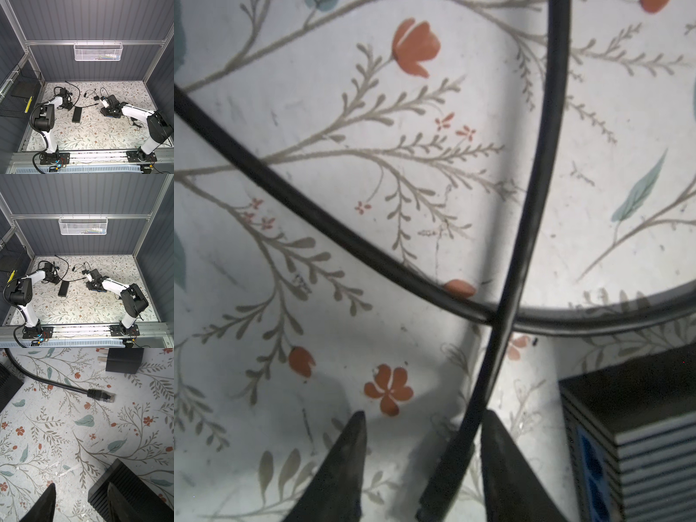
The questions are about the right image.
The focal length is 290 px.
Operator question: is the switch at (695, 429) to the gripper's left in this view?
no
